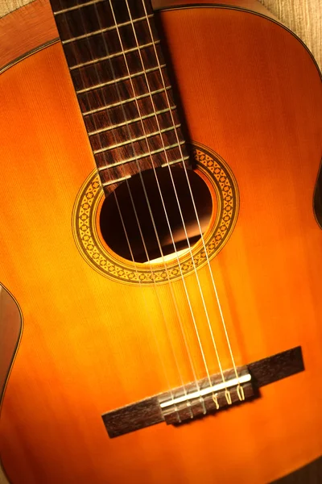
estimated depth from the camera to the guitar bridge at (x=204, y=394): 0.536 metres
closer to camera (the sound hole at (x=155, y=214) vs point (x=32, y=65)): point (x=32, y=65)
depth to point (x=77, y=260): 0.510 metres
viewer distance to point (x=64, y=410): 0.535 metres
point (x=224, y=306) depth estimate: 0.533 metres
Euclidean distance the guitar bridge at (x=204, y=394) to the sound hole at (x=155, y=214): 0.151 metres
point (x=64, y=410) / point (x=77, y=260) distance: 0.118 metres
